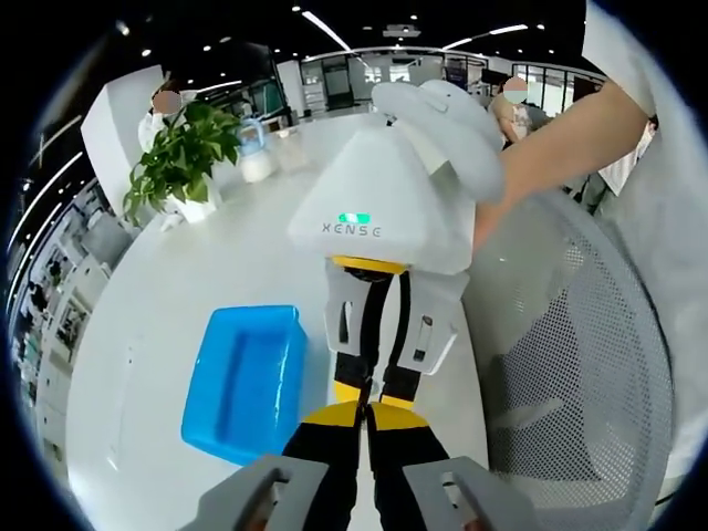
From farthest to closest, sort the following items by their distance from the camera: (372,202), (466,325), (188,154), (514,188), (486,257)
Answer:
(188,154)
(486,257)
(466,325)
(514,188)
(372,202)

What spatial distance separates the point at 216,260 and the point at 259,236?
0.10 metres

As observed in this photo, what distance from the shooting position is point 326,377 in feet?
0.79

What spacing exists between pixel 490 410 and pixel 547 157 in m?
0.25

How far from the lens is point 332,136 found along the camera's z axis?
0.86 metres

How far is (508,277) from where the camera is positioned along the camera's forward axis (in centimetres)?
24.4

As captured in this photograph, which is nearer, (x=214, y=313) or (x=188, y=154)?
(x=214, y=313)

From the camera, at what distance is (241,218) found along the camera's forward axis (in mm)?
488

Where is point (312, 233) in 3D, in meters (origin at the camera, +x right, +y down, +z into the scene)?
(-0.017, -0.017, 0.069)

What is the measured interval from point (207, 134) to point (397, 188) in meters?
0.62

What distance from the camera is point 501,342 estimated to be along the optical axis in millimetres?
231

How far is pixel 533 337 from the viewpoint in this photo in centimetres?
19.3

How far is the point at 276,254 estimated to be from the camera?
38.0 cm

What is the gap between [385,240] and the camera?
0.07m

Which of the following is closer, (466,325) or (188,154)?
(466,325)

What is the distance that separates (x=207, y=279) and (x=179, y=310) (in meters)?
0.08

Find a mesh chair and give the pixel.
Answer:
(575,364)

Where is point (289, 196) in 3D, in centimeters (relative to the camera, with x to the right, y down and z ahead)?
(-18.8, -22.3, 51.5)
